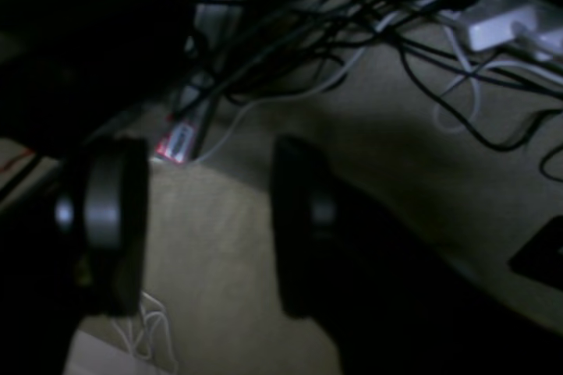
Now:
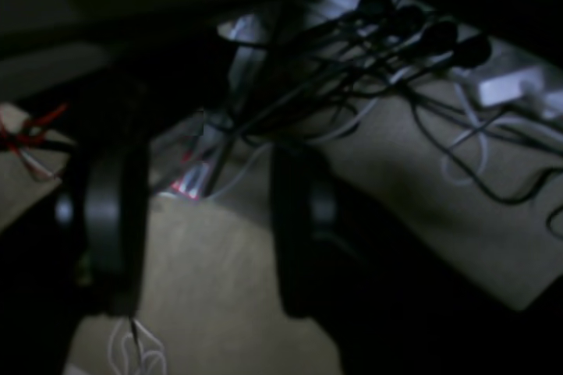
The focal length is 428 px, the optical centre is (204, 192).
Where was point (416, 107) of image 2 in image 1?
[404, 55]
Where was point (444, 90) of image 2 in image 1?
[434, 34]
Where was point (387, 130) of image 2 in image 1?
[376, 80]
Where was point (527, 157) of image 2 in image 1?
[521, 100]
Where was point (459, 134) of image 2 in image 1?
[451, 80]
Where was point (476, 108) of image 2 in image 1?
[467, 53]
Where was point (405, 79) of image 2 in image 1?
[393, 25]
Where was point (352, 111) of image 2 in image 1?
[337, 62]
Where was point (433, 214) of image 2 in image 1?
[426, 163]
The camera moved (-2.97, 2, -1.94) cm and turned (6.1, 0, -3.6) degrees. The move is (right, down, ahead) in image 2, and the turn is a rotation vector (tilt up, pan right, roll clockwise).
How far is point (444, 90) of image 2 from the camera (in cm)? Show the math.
Same point in image 1: (434, 34)
Lens distortion: small
Corrected for the turn = (434, 34) rotated by (-6.1, 0, 3.6) degrees = (435, 98)
Parallax in x = 435 - 444 = -9 px, too small to triangulate
Estimated depth ≈ 91.3 cm
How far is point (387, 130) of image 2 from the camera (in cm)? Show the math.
Same point in image 1: (376, 80)
Lens distortion: small
Corrected for the turn = (376, 80) rotated by (-6.1, 0, 3.6) degrees = (378, 138)
Parallax in x = 378 - 387 = -9 px, too small to triangulate
Estimated depth ≈ 99.0 cm
